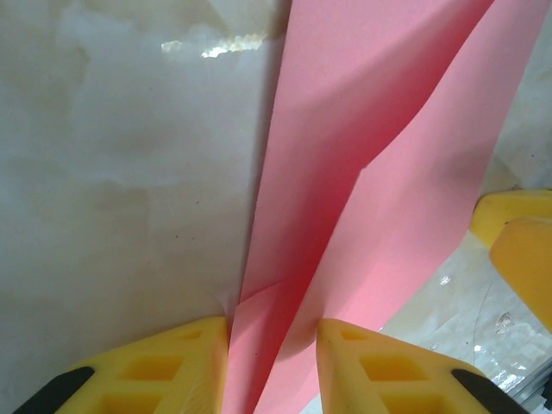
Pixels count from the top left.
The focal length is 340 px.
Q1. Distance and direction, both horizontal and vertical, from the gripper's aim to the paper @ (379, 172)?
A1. right by 0.030 m, then up by 0.039 m

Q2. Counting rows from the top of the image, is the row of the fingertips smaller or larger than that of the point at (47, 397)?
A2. smaller

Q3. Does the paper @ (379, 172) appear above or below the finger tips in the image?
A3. above

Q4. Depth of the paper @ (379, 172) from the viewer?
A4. 0.096 m

